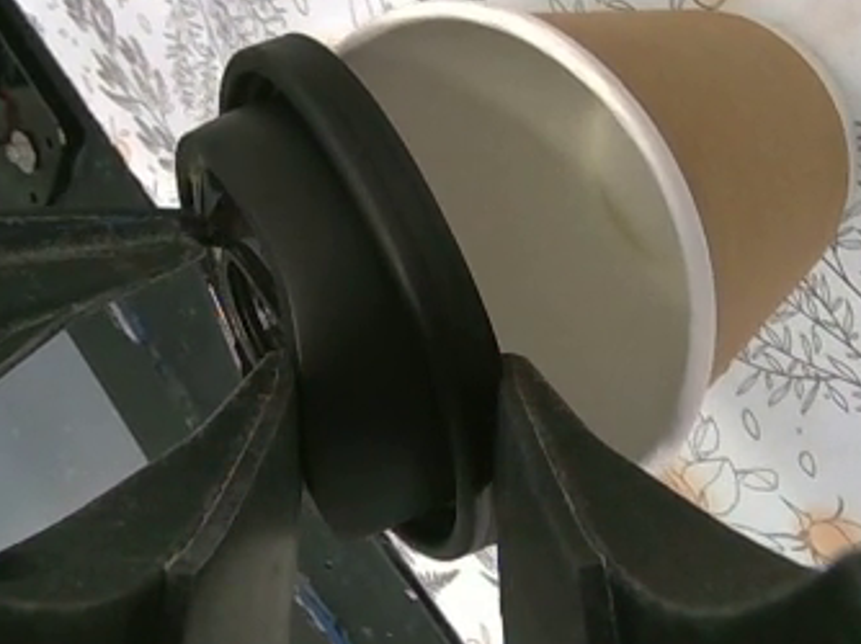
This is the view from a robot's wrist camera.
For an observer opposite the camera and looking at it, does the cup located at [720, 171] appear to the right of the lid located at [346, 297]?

no

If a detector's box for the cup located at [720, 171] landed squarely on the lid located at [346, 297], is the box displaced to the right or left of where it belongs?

left

